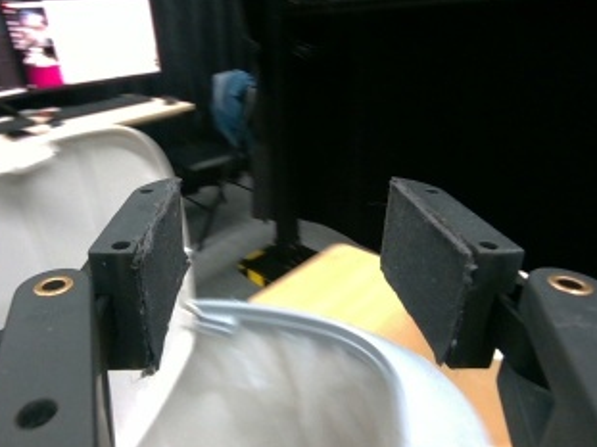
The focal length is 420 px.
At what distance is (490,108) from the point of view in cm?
115.2

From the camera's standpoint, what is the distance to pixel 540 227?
1159mm

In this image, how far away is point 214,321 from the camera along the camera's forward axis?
0.247 metres

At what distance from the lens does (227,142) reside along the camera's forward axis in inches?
89.57

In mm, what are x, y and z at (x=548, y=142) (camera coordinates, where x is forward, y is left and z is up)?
(1075, -602, 196)

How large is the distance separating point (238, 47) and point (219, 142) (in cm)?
69.6

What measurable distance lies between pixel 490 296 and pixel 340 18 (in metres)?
1.495

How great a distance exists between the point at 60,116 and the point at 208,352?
5.515ft

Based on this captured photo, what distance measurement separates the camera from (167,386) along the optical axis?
228mm

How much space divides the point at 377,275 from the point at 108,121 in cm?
127.8

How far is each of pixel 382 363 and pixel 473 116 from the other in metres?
1.136

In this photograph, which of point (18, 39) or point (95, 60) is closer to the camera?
point (18, 39)

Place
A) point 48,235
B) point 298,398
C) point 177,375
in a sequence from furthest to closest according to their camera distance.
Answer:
point 298,398, point 177,375, point 48,235

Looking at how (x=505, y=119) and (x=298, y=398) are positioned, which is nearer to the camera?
(x=298, y=398)

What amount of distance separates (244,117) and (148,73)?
0.528 meters

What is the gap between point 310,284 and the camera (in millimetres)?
699

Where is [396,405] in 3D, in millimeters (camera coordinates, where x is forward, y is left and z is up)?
(189, -43, -81)

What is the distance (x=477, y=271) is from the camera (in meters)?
0.079

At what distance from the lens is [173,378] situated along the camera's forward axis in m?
0.232

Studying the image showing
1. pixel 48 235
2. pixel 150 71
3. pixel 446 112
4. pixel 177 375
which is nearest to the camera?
pixel 48 235

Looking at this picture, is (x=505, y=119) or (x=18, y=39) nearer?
(x=505, y=119)

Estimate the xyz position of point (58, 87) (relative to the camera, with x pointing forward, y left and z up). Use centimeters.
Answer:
(169.7, 103.8, 59.1)

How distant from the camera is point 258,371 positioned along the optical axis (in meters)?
0.265
